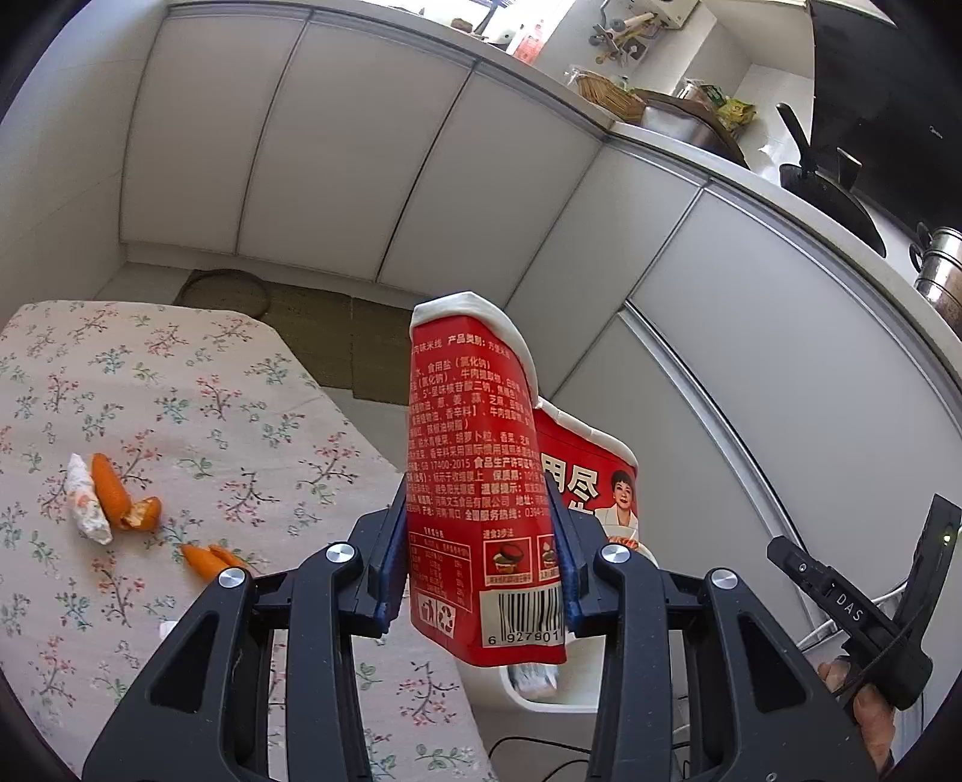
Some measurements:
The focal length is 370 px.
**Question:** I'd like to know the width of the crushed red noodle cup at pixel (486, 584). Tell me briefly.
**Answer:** The width of the crushed red noodle cup at pixel (486, 584) is 33mm.

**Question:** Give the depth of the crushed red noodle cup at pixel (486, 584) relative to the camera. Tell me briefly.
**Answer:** The depth of the crushed red noodle cup at pixel (486, 584) is 73mm.

